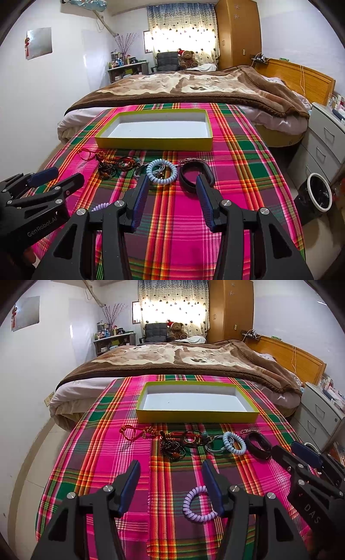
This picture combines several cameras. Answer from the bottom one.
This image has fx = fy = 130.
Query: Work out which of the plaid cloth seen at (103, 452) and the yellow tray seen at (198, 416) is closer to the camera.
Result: The plaid cloth
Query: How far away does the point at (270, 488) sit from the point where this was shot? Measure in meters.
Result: Approx. 0.155 m
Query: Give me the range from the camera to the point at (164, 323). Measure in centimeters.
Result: Approx. 192.5 cm
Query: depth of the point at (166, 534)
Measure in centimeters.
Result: Approx. 12.3 cm
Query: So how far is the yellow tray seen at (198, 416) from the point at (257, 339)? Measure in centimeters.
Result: Approx. 199.4 cm
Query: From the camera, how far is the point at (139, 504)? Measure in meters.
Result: Approx. 0.153 m
